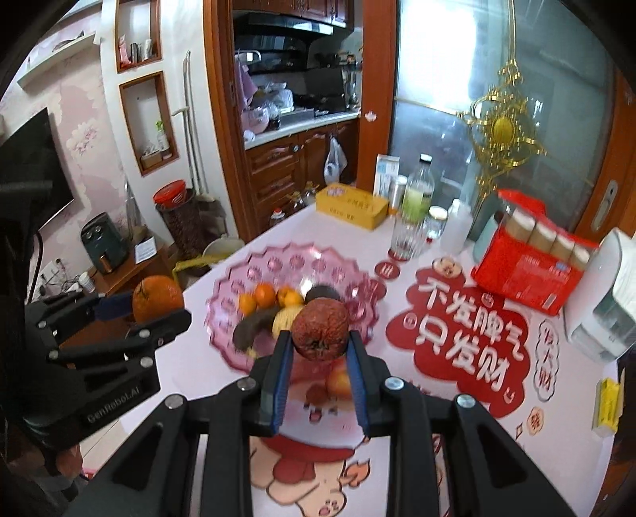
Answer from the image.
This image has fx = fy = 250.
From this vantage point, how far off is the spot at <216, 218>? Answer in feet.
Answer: 4.7 ft
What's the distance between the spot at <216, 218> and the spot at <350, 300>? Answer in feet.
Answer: 4.3 ft
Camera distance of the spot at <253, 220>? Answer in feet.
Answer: 4.6 ft
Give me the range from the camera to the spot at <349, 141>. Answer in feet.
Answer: 6.3 ft
